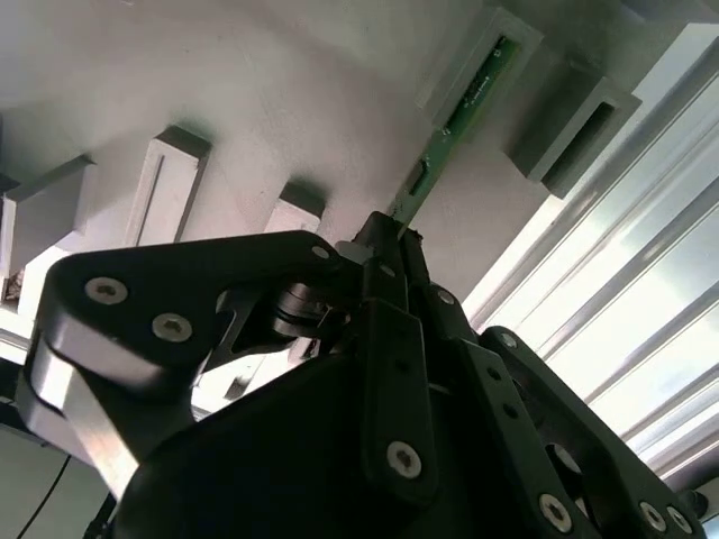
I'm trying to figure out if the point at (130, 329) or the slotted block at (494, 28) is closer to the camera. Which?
The point at (130, 329).
